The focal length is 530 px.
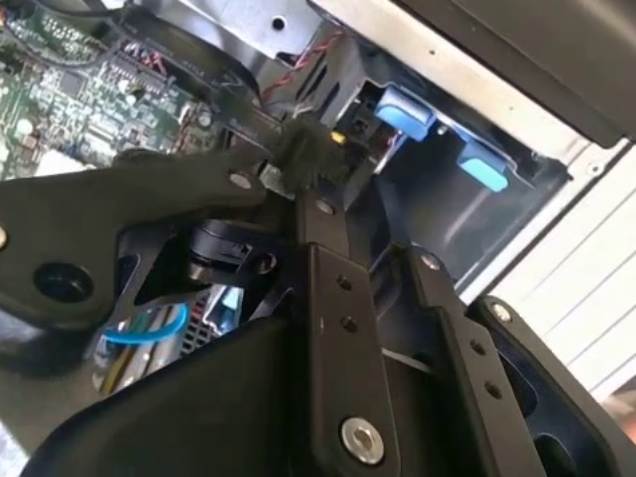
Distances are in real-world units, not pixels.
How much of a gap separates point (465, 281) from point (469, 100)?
0.225 ft

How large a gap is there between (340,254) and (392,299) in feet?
0.071

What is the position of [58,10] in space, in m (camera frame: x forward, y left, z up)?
(0.263, 0.132, 0.116)

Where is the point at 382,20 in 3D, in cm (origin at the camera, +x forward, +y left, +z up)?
(13.0, -1.6, 5.5)

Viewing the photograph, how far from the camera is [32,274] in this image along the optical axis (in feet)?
0.221

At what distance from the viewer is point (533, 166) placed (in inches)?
6.64

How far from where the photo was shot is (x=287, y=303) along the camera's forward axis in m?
0.097

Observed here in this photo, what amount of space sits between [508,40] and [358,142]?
2.02 inches

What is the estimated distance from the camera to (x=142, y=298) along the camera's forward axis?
0.096 m

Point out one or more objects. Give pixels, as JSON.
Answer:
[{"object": "small black disk wire plug", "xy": [352, 130]}]

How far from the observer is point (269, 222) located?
113 millimetres

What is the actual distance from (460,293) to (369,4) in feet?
0.333

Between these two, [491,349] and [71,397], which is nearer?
[71,397]

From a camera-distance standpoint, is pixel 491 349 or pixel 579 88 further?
pixel 579 88

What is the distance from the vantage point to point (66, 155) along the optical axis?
0.309m

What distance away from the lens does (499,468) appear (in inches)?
2.74

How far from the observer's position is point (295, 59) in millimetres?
205

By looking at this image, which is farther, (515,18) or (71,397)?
(515,18)
